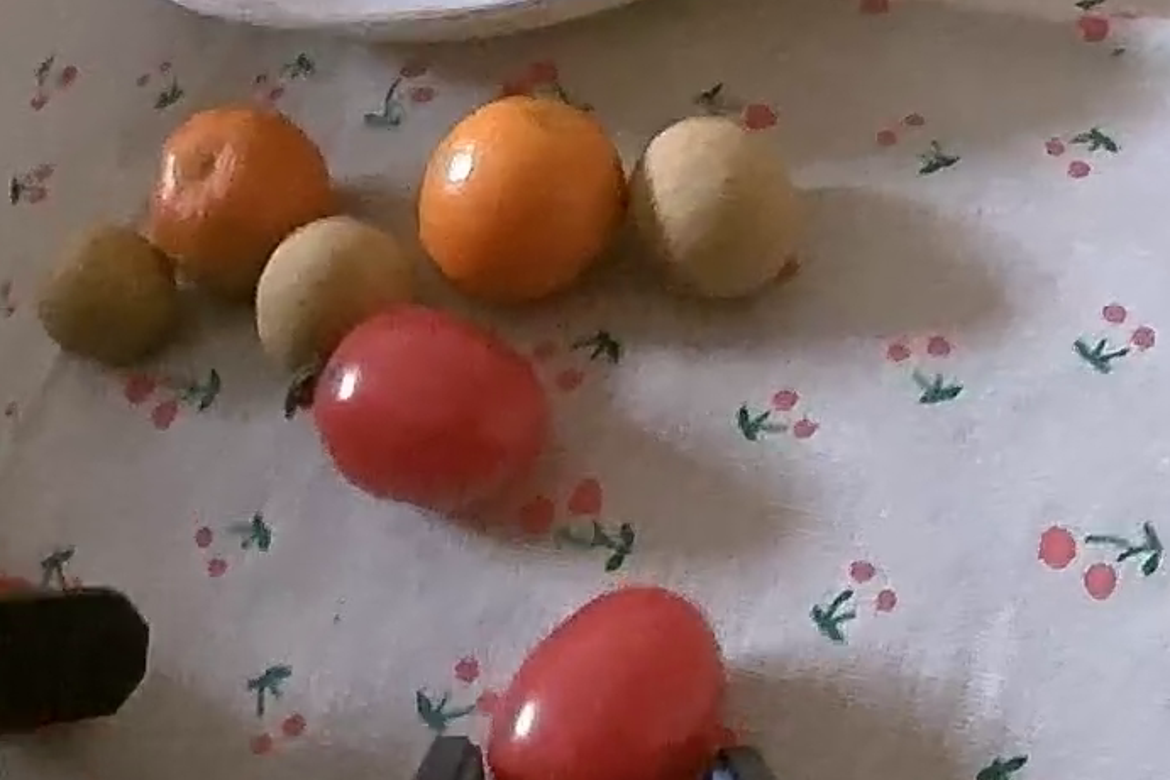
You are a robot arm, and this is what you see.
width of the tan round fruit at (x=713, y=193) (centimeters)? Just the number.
2.5

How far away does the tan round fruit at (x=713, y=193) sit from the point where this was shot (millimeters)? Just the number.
192

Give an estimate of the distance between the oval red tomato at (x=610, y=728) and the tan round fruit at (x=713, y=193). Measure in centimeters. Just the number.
9.1

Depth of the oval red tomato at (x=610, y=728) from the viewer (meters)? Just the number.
0.141

